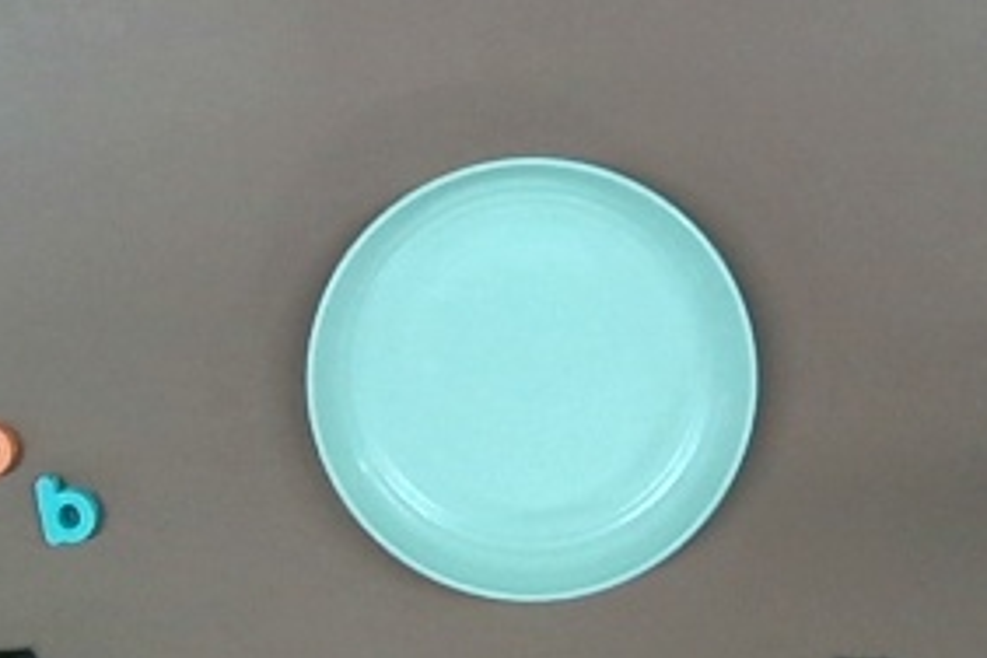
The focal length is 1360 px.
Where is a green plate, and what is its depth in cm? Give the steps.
Pixel: (533, 341)
Edges: (309, 379), (754, 379)
Size in the image = 754 - 309 = 445 px
True size: about 19.8 cm
Depth = focal length * true size / size in the image = 1360 * 19.8 / 445 = 60.5 cm
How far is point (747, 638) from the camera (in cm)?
63.3
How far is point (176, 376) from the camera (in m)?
0.624
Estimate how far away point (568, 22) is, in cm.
61.1
